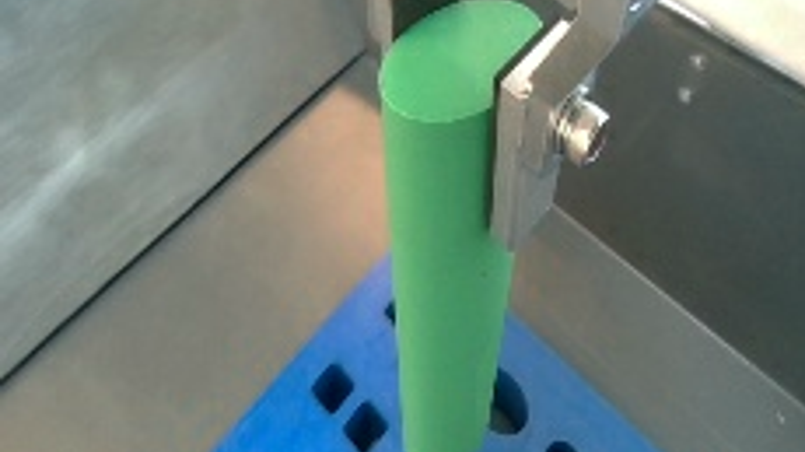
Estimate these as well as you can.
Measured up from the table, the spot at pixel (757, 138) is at 11.6 cm.
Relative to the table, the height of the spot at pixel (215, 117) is 3.4 cm.
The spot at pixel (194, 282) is 0.0 cm above the table.
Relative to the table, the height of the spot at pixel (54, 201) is 5.7 cm.
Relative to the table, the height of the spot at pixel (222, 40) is 6.9 cm.
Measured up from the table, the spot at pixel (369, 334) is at 5.0 cm.
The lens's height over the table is 38.0 cm.
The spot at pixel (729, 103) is 12.4 cm above the table.
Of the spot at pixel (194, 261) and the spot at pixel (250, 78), the spot at pixel (194, 261) is lower.
